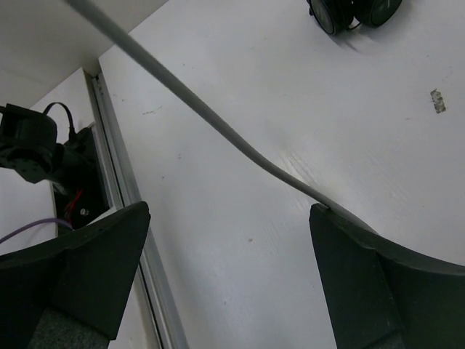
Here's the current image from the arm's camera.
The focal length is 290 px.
Operator: Fingertips to the headphones located at 335,14, what's the distance?
Robot: 33.8 cm
